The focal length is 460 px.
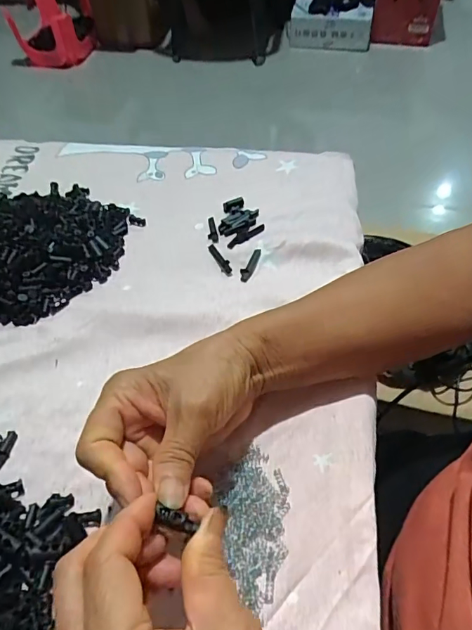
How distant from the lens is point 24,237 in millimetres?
417

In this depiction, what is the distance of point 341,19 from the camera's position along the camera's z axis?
5.945 feet

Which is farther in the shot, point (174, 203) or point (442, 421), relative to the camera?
point (442, 421)

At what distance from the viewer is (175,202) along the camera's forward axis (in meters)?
0.474

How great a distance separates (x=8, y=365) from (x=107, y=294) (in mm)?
98

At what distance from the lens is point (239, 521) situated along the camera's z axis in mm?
291

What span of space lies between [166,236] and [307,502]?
274 mm

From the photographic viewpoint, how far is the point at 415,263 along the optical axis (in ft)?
1.125

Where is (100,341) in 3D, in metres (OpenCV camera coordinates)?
(-0.111, 0.022, 0.376)

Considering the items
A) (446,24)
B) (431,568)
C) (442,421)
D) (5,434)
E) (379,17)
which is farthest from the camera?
(446,24)

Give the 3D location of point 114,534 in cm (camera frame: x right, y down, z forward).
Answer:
(-5.3, 9.6, 20.0)

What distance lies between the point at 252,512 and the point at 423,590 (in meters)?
0.108

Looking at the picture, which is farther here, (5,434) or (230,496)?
(5,434)

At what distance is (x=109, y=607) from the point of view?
6.91 inches

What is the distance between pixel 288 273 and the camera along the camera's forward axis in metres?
0.418

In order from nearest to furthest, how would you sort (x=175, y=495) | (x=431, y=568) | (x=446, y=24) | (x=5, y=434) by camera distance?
(x=175, y=495)
(x=431, y=568)
(x=5, y=434)
(x=446, y=24)

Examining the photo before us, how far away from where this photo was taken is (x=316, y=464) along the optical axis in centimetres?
31.6

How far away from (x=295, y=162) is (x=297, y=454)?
1.080 ft

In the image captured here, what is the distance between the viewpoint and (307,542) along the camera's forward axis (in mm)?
287

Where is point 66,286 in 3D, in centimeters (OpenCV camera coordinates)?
(-14.8, -2.5, 40.2)

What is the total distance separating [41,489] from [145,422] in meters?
0.106

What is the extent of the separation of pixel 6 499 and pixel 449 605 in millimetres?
270
